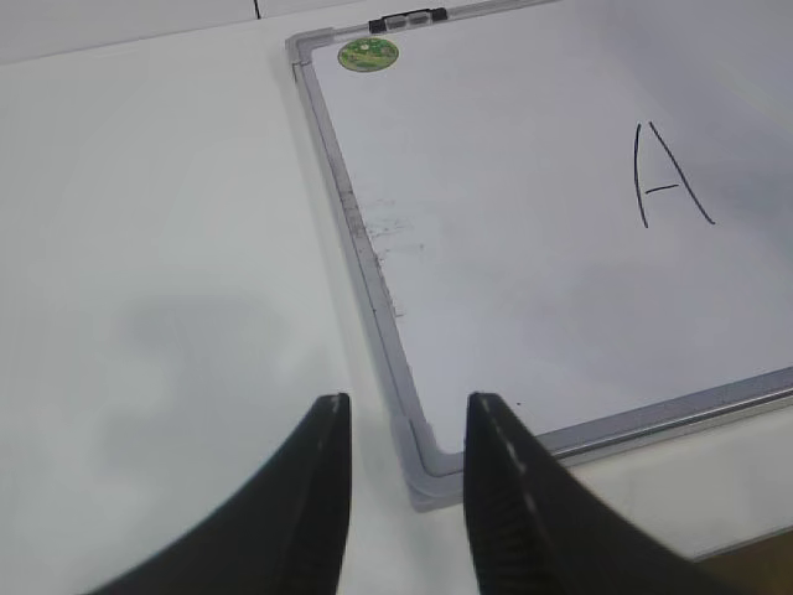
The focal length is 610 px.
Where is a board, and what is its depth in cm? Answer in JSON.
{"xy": [565, 201], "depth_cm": 43.6}
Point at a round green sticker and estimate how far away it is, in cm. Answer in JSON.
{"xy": [367, 55], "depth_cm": 56.4}
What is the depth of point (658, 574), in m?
0.06
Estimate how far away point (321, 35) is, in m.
0.58
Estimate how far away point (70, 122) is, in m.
0.53
